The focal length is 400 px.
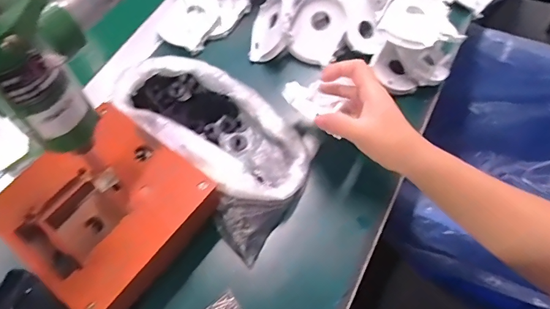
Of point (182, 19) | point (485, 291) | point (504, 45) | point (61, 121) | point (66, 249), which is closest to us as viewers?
point (61, 121)

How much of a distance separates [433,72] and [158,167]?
332 mm

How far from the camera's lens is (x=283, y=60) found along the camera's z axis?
0.520 metres

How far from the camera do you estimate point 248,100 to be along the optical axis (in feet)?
1.537

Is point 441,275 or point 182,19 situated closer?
point 182,19

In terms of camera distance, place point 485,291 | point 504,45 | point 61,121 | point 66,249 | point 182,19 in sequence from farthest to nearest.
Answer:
point 504,45
point 485,291
point 182,19
point 66,249
point 61,121

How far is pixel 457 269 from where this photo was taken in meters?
0.615

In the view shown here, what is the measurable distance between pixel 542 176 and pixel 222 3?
2.306 ft

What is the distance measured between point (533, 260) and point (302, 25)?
35.3 cm

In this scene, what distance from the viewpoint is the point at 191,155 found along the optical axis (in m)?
0.394

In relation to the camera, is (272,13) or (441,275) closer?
(272,13)

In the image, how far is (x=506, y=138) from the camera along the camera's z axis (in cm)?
89.5

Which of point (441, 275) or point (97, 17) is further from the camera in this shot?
point (441, 275)

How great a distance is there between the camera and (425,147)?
1.234 feet

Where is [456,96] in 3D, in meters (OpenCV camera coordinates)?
(0.392, -0.126, 0.872)

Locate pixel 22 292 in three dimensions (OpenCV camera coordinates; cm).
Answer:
(-23.6, 12.9, 37.2)

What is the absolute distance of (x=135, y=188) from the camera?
0.369 m

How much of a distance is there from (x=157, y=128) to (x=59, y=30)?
0.566ft

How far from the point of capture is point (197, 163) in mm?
391

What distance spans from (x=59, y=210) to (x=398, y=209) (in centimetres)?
43.8

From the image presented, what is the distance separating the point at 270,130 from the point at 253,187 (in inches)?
3.82

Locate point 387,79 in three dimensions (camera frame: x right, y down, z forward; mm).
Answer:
(134, -90, 483)

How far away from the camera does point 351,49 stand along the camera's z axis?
1.662 feet
